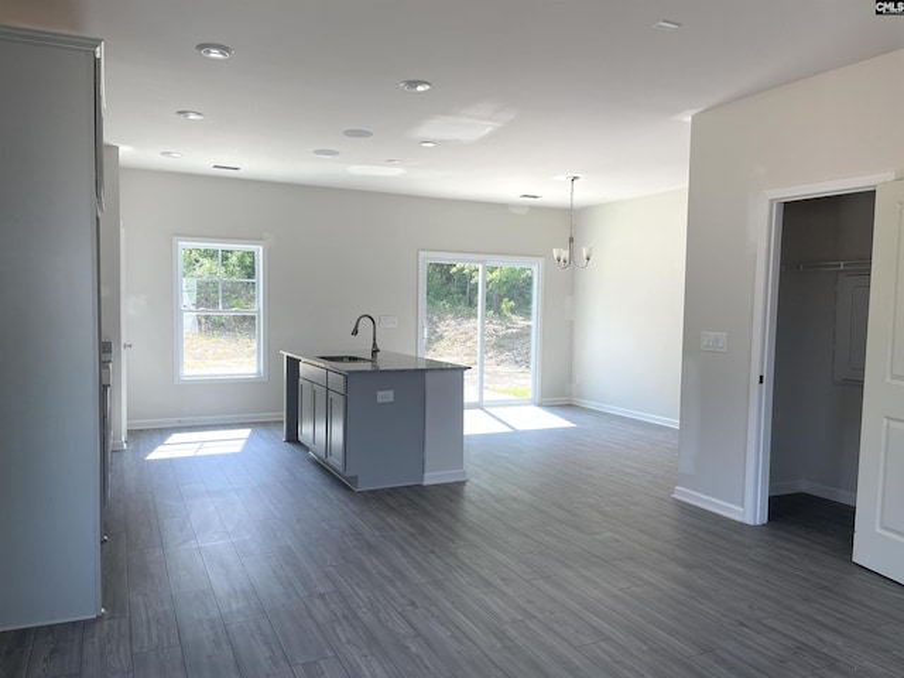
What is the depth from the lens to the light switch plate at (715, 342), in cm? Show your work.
Edge pixels: (700, 342), (727, 342)
Physical span parallel to the image plane: about 17.6 cm
Span in pixels = 727 - 700 = 27 px
Focal length: about 660 px
Depth = focal length * physical span / span in pixels = 660 * 17.6 / 27 = 430.2 cm
